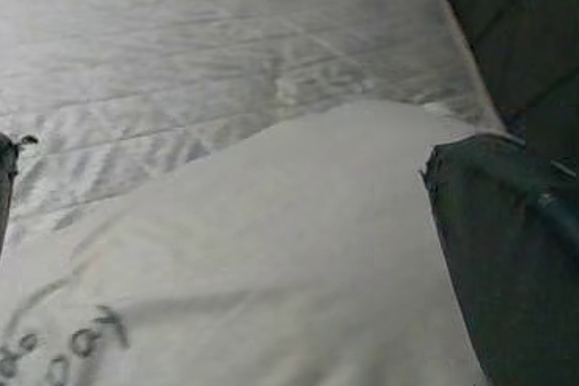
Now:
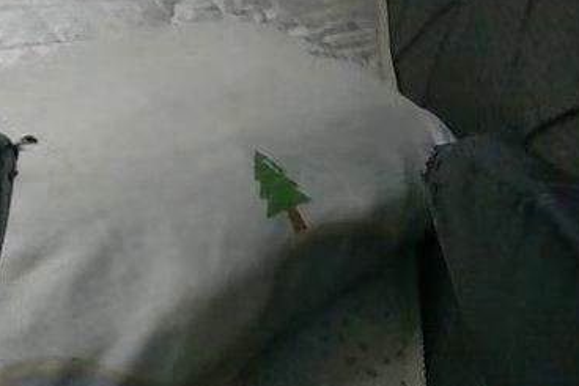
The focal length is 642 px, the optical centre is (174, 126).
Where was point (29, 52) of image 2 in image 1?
[157, 139]
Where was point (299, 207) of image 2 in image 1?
hidden
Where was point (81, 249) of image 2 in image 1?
[357, 362]
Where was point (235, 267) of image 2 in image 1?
hidden
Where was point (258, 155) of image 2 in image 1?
hidden
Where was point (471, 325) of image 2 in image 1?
on the gripper
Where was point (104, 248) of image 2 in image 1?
[378, 359]
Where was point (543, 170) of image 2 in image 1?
on the gripper
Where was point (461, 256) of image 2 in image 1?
on the gripper
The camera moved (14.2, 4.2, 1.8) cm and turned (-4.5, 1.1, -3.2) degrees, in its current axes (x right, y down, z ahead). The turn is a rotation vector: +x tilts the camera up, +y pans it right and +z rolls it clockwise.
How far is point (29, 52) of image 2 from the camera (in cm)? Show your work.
Same point in image 1: (157, 139)
Lens distortion: small
With the camera's turn undone = (157, 139) rotated by (4.5, -1.1, 3.2) degrees = (145, 87)
Parallax in x = 145 − 29 = 116 px
Pixels from centre = 145 − 174 = -29 px
Depth = (focal length × move right − pixels from centre × move ahead) ÷ parallax = (642 × 14.2 − (-29) × 1.8) ÷ 116 = (9116.4 − (-52.2)) ÷ 116 = 9168.6 ÷ 116 = 79.0 cm
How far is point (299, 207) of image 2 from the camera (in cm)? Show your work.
Same point in image 1: hidden, so can't triangulate
Depth ≈ 42.1 cm
